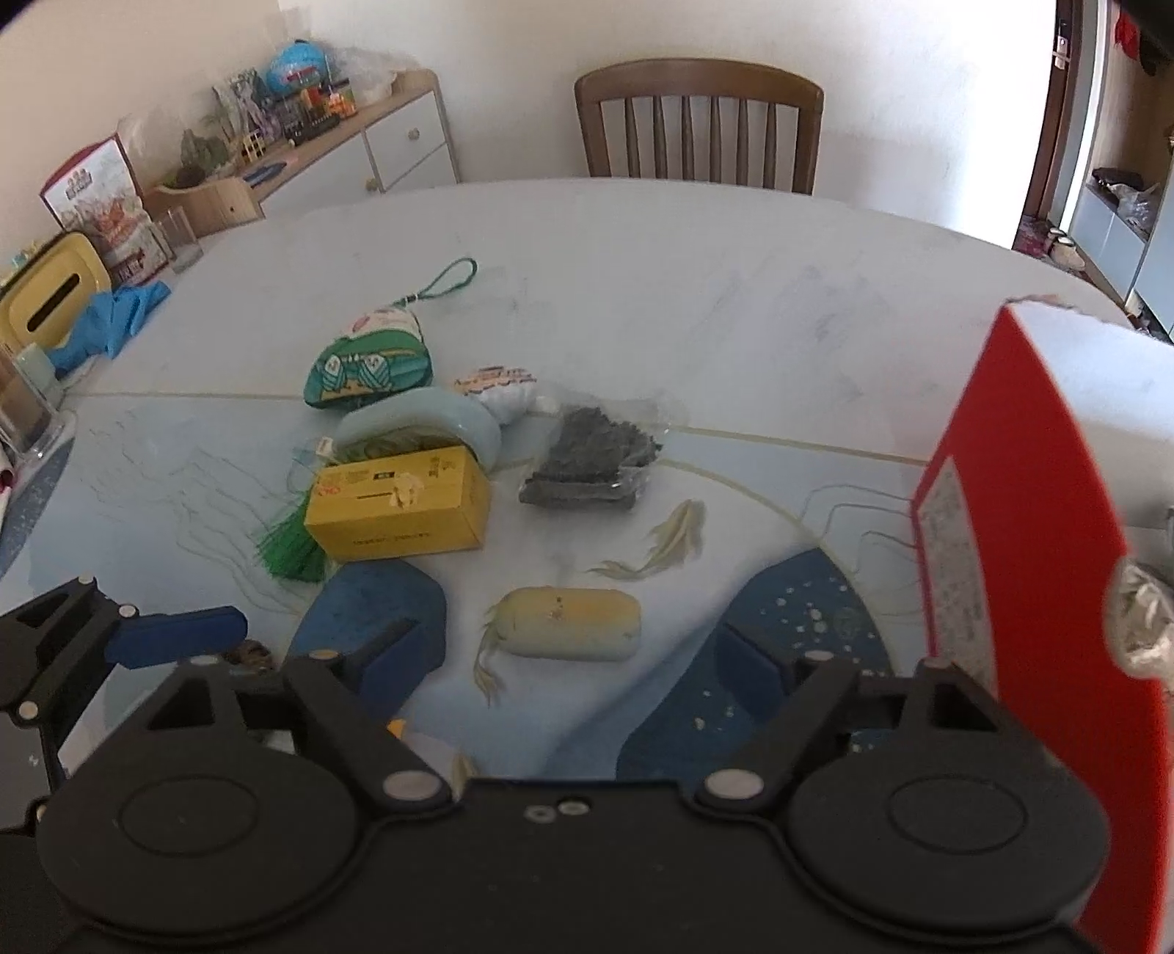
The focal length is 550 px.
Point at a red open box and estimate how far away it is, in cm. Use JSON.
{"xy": [1028, 528], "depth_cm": 11.4}
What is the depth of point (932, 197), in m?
0.838
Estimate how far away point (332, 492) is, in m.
0.214
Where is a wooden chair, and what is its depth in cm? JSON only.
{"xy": [700, 80], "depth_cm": 75.1}
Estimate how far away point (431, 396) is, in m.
0.211
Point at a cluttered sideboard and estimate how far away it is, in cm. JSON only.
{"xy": [290, 153], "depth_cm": 67.8}
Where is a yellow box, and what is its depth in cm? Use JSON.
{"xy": [401, 505], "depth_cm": 20.4}
